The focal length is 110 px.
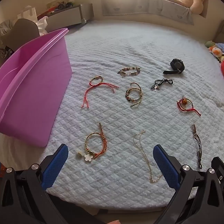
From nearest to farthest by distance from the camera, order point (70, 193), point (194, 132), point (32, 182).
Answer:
point (32, 182) < point (70, 193) < point (194, 132)

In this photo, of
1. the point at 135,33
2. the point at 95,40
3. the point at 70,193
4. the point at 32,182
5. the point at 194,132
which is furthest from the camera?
the point at 135,33

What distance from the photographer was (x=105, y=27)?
694mm

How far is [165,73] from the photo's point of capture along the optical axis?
35.6 centimetres

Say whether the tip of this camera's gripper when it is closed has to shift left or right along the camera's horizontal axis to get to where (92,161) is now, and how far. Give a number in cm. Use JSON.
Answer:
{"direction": "left", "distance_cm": 4.4}

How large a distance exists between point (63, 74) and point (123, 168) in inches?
12.49

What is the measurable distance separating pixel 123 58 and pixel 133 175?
430mm

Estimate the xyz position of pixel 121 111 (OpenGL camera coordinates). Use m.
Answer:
(0.024, 0.001, -0.283)

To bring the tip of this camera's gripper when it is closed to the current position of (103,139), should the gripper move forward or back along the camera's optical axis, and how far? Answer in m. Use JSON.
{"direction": "forward", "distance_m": 0.117}

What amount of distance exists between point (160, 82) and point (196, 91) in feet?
0.57

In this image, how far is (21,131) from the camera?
5.62 inches

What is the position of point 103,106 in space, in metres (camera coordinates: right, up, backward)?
(-0.023, 0.016, -0.294)

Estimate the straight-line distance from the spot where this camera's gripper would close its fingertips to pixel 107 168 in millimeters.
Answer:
120

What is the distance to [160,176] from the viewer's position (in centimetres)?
19.6

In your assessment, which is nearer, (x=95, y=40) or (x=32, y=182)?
(x=32, y=182)

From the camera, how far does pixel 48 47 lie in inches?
6.56

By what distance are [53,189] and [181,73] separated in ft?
2.03

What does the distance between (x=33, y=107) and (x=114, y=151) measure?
0.674 ft

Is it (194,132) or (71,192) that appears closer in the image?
(71,192)

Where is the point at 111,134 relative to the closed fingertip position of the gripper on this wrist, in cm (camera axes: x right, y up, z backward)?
(0.1, -1.6, -12.4)

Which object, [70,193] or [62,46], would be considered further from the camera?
[62,46]

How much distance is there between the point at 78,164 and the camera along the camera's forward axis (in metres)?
0.22

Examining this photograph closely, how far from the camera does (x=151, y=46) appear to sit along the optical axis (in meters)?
0.49

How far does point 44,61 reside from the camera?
0.18 m

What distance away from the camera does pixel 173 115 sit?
0.890 feet

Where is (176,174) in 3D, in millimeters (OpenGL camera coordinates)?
(51, -49, -61)

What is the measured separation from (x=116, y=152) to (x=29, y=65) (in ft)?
0.83
